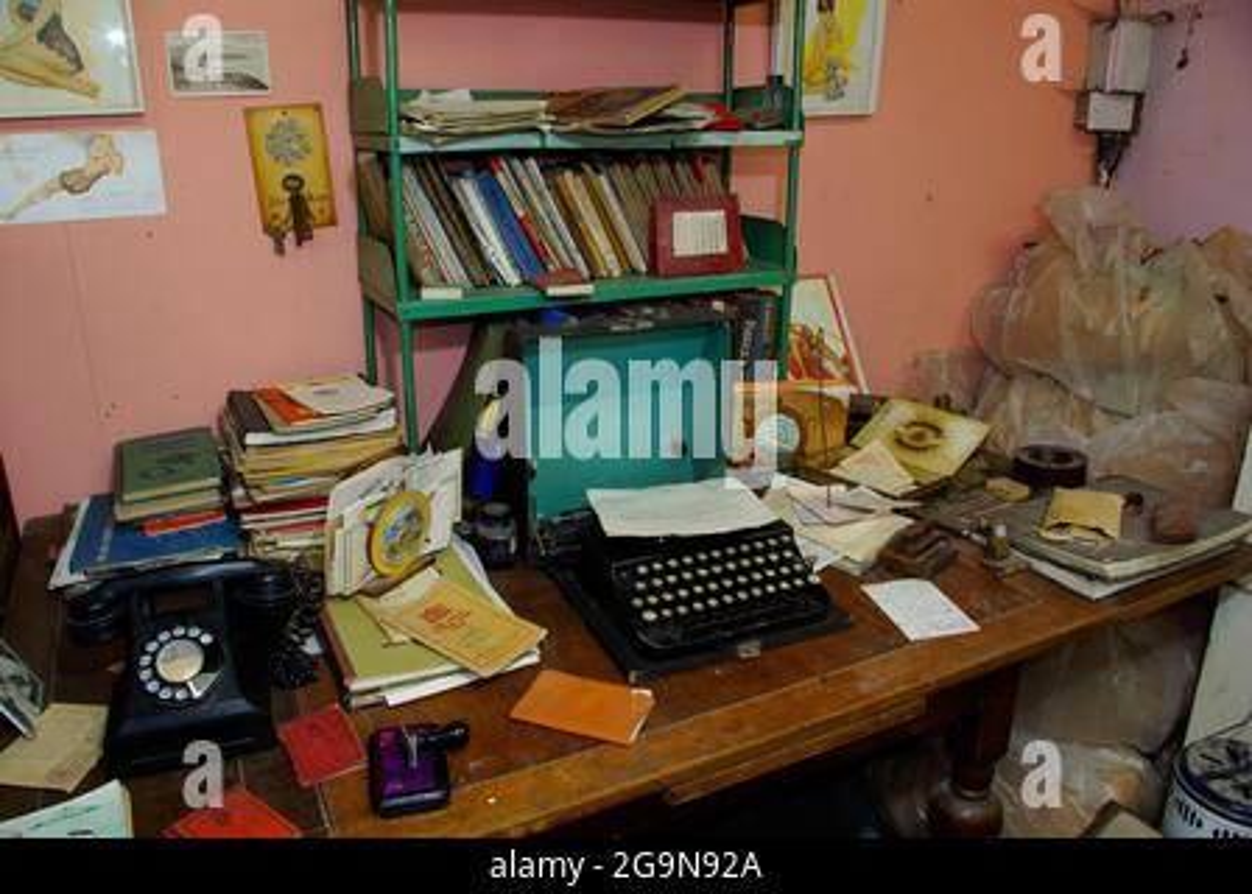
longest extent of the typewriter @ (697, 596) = 31 cm
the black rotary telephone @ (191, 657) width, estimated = 22 cm
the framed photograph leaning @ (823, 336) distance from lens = 220 cm
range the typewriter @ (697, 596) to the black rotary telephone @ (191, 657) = 54 cm
